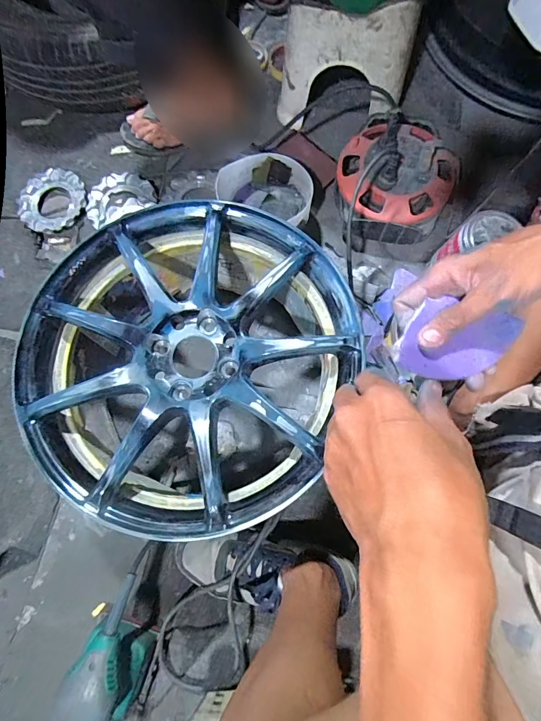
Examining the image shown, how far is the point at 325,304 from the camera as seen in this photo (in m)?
0.53

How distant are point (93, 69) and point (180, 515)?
772 millimetres

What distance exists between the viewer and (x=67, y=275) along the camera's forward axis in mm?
526

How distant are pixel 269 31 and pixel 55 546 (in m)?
1.10

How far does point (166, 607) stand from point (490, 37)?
1.15 m

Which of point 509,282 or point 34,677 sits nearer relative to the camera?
point 509,282

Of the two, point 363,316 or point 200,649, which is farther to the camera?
point 363,316

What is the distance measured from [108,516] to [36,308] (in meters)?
0.28

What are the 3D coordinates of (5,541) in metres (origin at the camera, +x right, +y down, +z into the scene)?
(-0.424, 0.289, 0.624)

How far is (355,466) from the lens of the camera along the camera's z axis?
21.6cm

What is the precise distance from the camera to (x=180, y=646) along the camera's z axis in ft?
1.90

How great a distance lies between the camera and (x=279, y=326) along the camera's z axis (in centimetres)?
71.0

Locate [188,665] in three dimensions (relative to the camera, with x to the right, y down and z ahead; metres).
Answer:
(-0.121, 0.449, 0.573)

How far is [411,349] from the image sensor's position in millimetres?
318

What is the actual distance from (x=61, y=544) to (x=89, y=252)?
0.47 m

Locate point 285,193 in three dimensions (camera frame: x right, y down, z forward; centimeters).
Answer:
(2.9, -31.3, 73.0)

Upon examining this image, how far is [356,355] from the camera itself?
1.574 feet

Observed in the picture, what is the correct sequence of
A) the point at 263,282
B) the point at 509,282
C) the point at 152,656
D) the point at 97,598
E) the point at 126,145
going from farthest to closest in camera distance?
1. the point at 126,145
2. the point at 97,598
3. the point at 152,656
4. the point at 263,282
5. the point at 509,282

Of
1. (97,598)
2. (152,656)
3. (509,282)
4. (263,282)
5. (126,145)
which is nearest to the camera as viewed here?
(509,282)

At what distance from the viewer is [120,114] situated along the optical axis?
803 mm

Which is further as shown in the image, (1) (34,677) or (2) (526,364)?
(1) (34,677)

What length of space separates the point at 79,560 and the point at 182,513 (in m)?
0.31

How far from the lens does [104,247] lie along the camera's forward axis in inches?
21.27
